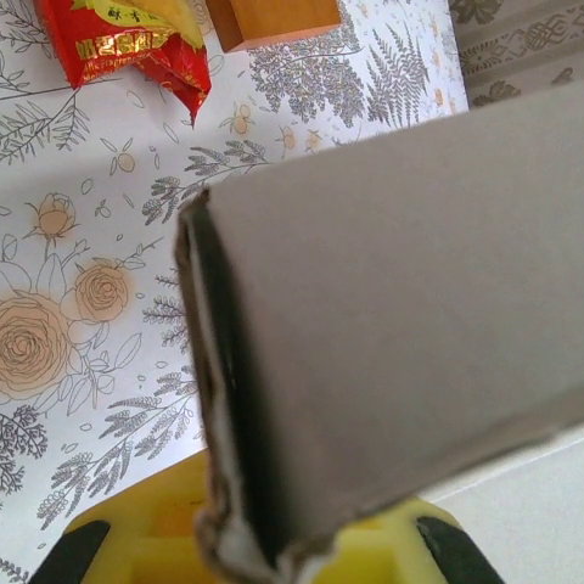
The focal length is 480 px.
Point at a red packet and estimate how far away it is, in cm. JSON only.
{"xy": [97, 35], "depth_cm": 18.8}
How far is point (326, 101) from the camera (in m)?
0.363
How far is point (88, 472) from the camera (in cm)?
21.0
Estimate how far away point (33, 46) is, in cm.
20.1
